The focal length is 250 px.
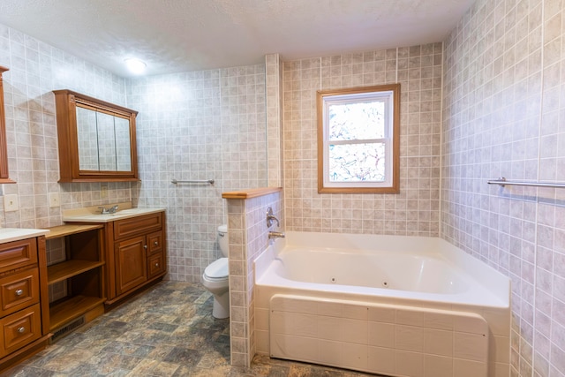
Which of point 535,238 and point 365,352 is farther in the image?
point 365,352

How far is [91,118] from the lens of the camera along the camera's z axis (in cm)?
243

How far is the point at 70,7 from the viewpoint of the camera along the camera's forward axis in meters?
1.68

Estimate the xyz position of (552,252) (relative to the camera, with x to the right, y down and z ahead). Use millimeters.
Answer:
(1185, 283, 1095)

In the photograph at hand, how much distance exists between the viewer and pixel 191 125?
2807 mm

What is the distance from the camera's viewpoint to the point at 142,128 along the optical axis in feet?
9.57

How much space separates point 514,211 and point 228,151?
2376mm

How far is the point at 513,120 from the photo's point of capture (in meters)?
1.34

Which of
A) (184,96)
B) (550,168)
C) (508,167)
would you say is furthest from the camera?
(184,96)

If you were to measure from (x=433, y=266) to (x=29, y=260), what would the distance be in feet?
9.90

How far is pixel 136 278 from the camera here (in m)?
2.50

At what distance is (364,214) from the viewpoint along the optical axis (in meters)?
2.45

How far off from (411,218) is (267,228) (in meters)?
1.38

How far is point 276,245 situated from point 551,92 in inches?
76.7

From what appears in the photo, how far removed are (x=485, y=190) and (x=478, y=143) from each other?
0.32m

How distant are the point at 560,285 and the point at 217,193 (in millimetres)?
2604

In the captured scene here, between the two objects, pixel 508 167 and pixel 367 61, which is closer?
pixel 508 167

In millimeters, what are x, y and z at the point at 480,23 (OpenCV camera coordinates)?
(1284, -1070, 1615)

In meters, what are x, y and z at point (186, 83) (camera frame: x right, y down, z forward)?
(-1.07, -1.17, 2.79)

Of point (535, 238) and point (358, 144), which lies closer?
point (535, 238)

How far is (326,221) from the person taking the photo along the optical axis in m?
2.53

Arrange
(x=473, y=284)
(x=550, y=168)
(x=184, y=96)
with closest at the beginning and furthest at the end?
(x=550, y=168) < (x=473, y=284) < (x=184, y=96)

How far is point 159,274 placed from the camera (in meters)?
2.81
